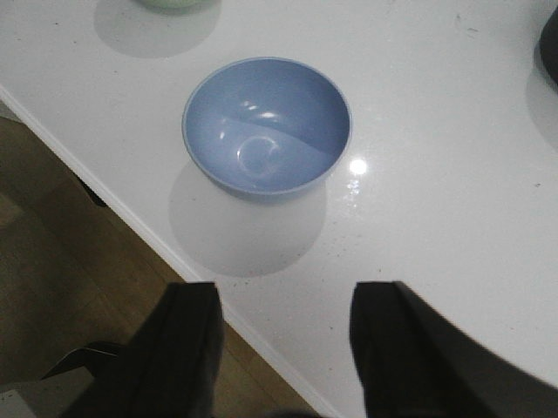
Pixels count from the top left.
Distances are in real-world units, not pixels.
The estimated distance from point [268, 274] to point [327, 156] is eleven centimetres.
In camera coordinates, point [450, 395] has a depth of eight centimetres.
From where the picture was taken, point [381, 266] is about thirty-five centimetres away.
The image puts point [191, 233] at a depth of thirty-six centimetres.
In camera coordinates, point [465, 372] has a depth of seven centimetres.
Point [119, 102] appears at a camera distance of forty-two centimetres.
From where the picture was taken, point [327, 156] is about thirty-six centimetres away.
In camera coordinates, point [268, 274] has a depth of thirty-four centimetres.
